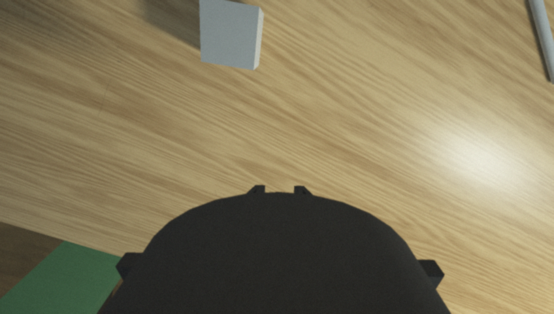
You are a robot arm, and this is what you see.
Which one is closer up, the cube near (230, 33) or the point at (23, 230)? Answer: The cube near (230, 33).
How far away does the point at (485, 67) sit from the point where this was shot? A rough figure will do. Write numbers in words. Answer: Seventeen centimetres.
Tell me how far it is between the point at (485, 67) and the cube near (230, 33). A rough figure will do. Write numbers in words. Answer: Twenty-one centimetres.
